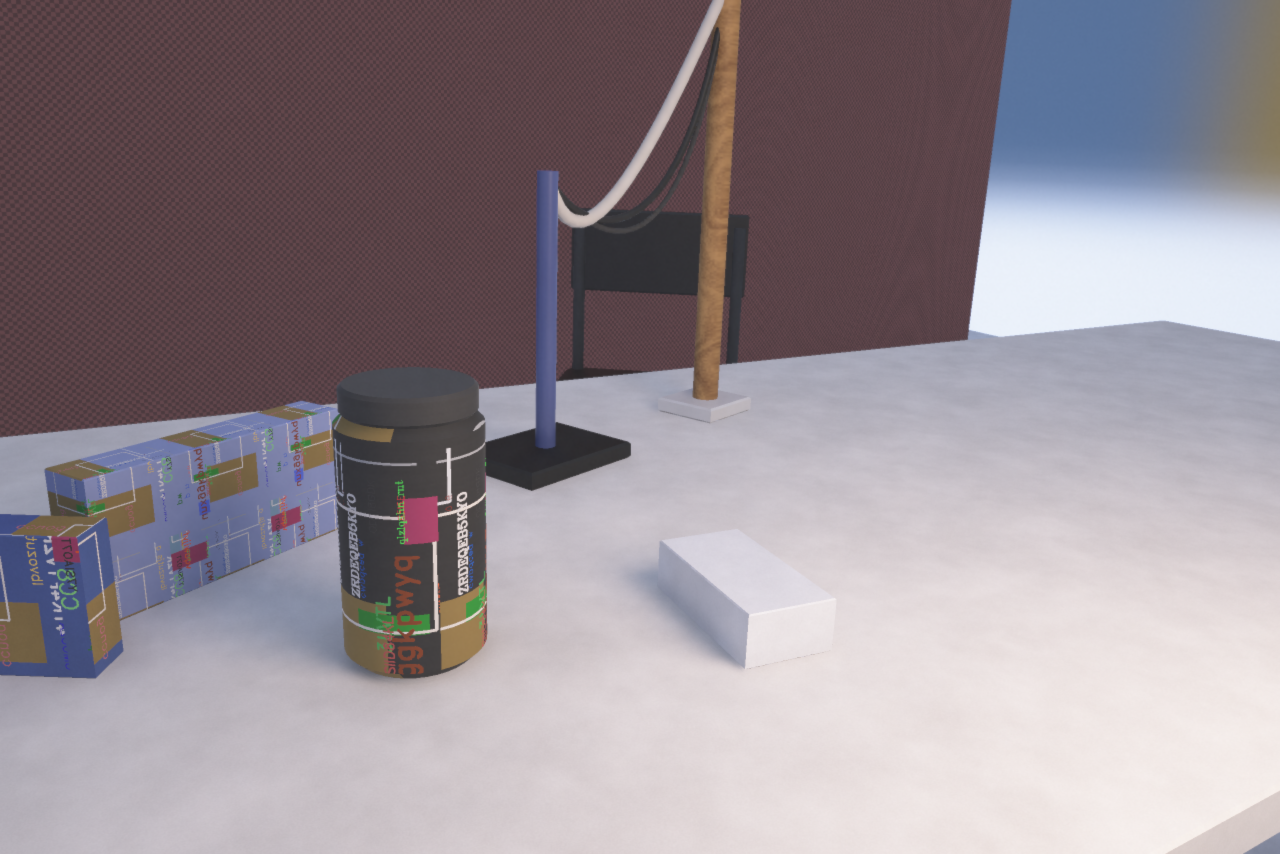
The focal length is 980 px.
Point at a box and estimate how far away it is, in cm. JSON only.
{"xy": [205, 499], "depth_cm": 58.5}
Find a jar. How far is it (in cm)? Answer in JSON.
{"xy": [411, 519], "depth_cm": 47.2}
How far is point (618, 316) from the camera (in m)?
3.77
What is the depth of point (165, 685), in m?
0.49
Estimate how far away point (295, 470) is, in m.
0.64
